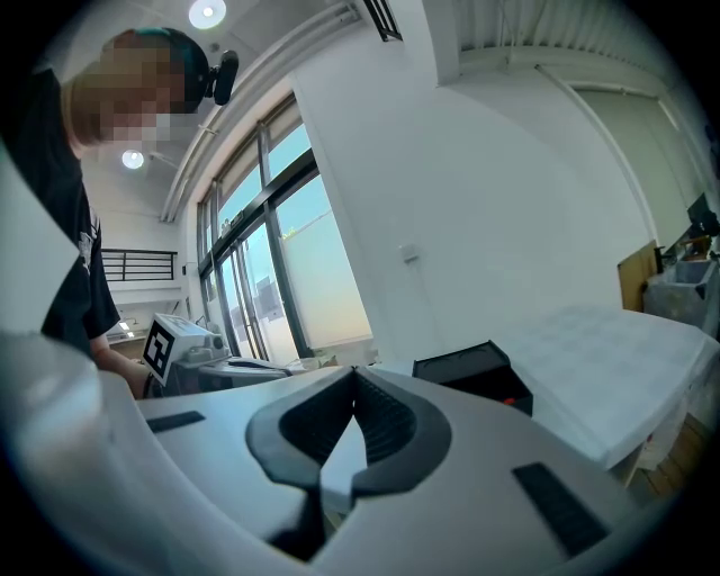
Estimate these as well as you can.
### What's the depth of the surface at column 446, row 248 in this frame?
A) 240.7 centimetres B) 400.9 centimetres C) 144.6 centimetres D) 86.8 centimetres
D

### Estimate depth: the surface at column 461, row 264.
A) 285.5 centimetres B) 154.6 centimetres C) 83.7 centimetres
C

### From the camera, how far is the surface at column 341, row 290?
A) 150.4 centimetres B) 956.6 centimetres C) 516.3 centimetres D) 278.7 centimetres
A

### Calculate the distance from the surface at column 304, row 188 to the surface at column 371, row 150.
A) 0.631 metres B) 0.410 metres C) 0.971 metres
C

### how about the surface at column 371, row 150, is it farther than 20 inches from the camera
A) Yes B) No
A

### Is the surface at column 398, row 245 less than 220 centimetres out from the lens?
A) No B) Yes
B

